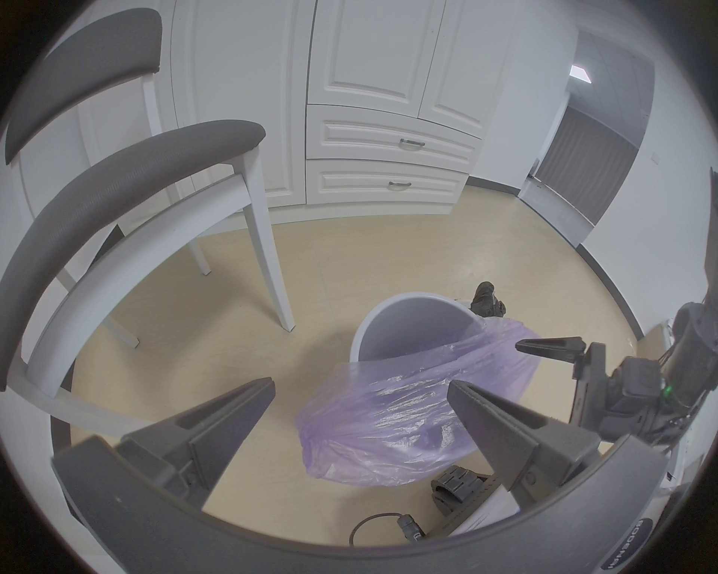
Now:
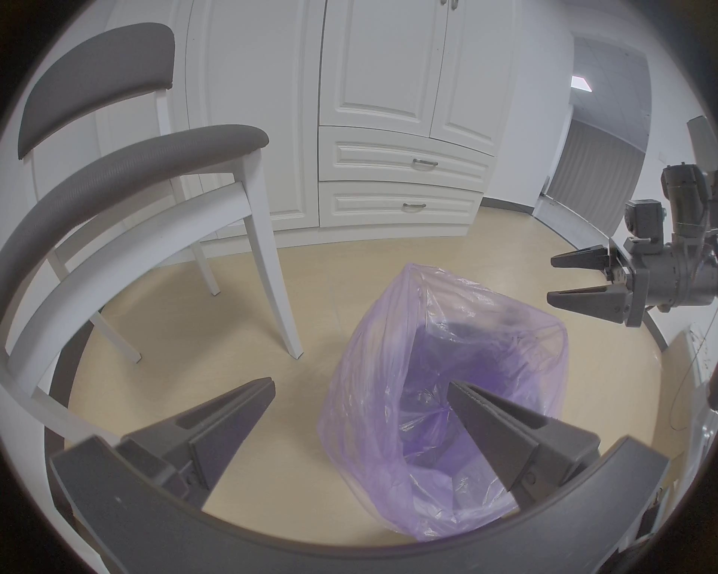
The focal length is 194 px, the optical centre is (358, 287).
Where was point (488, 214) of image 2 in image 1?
[473, 193]
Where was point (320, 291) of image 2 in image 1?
[308, 268]
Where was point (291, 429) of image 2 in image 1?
[287, 395]
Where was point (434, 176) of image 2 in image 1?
[420, 156]
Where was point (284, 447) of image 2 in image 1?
[282, 412]
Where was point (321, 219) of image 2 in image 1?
[308, 196]
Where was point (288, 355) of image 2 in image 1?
[281, 328]
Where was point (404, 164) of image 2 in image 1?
[391, 143]
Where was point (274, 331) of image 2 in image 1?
[266, 307]
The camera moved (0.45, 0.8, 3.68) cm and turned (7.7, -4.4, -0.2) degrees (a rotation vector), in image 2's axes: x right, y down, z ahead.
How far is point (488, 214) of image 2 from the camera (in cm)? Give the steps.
Same point in image 1: (473, 193)
Lens distortion: too large to triangulate
Depth ≈ 138.3 cm
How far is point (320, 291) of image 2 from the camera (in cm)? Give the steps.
Same point in image 1: (308, 268)
Lens distortion: small
With the camera's turn undone = (308, 268) rotated by (-7.7, 4.4, 0.2) degrees = (324, 294)
Parallax in x = 324 - 320 = 4 px, too small to triangulate
Depth ≈ 60.1 cm
